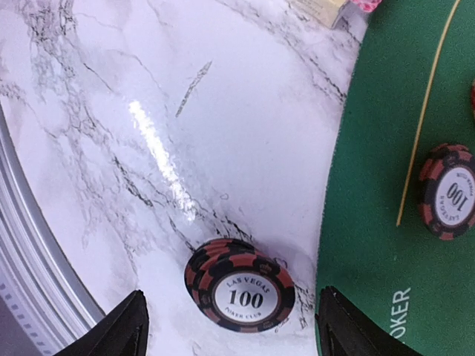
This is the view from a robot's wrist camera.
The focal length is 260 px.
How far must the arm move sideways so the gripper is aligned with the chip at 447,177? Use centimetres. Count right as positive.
+8.9

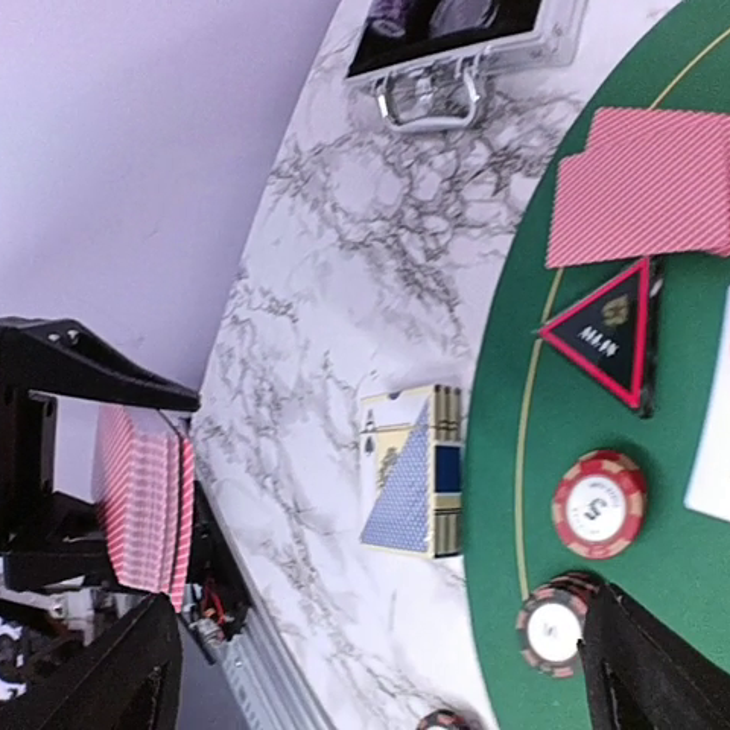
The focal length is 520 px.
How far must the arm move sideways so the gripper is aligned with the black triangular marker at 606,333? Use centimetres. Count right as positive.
+9.3

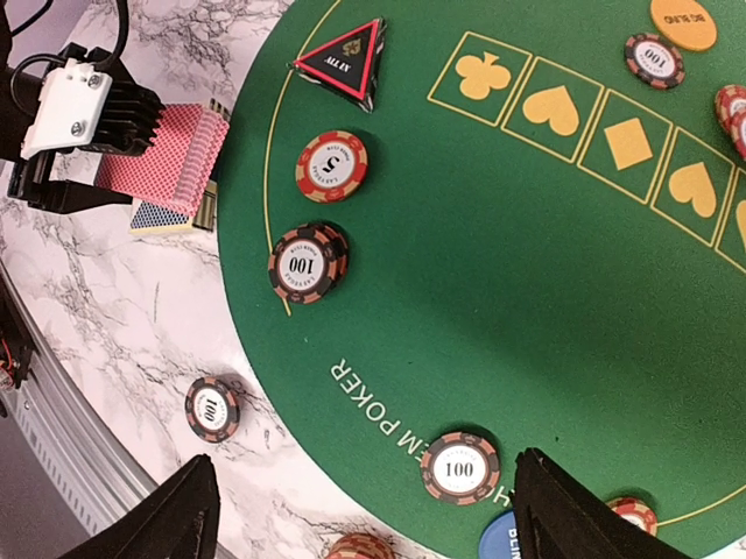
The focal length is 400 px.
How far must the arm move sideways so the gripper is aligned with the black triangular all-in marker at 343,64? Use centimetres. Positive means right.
-1.3

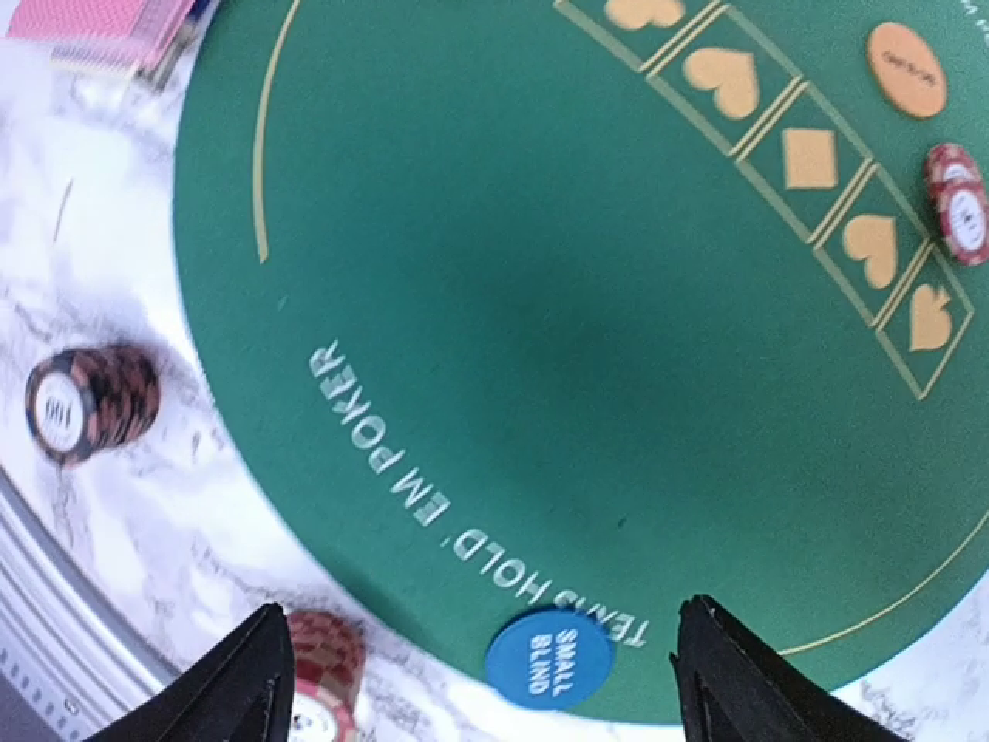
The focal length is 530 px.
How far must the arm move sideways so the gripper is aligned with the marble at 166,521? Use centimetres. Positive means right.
-12.9

